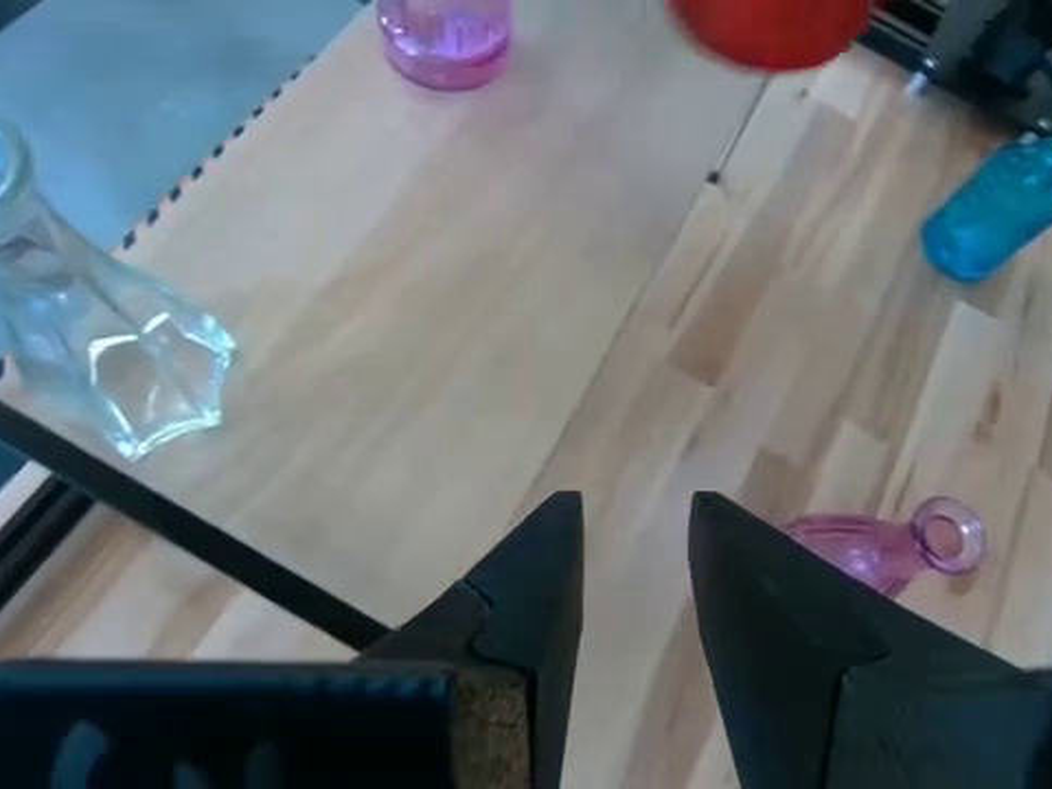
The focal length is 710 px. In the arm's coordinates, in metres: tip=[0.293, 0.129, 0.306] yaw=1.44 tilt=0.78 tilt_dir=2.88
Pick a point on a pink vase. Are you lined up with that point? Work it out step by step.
Pink vase: pixel (879, 551)
Spot straight below the gripper: (526, 667)
Gap right in the image ~ 0.164 m
Gap up in the image ~ 0.048 m
Image right, in the arm's axes = (cos(yaw), sin(yaw)) = (cos(1.44), sin(1.44)) = (0.130, 0.991)
Image up, in the arm's axes = (-sin(yaw), cos(yaw)) = (-0.991, 0.130)
Move = gap right * image right + gap up * image up = 0.164 * (0.130, 0.991) + 0.048 * (-0.991, 0.130) = (-0.026, 0.169) m
Target = tip + move = (0.293, 0.129) + (-0.026, 0.169) = (0.267, 0.298) m
Distance to move = sqrt((-0.026)**2 + 0.169**2) = 0.171 m
Lined up (within 0.02 m)? 0.171 >= 0.02, so no
